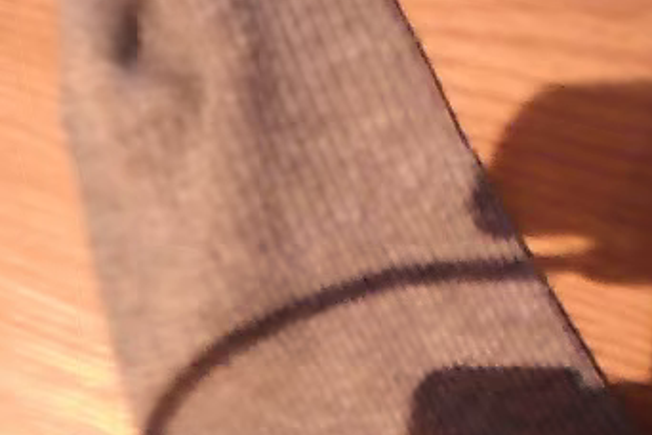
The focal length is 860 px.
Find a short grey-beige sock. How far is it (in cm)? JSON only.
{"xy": [332, 346], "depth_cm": 16.0}
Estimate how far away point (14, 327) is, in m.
0.168
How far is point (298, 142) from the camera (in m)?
0.156
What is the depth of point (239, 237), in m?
0.155
